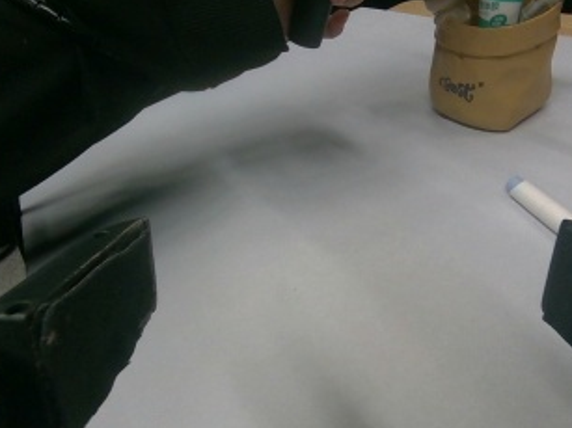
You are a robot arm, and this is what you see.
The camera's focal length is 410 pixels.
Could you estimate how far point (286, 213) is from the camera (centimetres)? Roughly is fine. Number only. 28
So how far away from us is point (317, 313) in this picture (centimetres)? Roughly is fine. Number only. 22
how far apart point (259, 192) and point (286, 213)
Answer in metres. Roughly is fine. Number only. 0.04
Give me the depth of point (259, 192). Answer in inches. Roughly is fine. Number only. 12
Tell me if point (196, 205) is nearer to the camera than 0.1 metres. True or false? False.
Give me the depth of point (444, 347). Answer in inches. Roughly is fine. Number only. 7
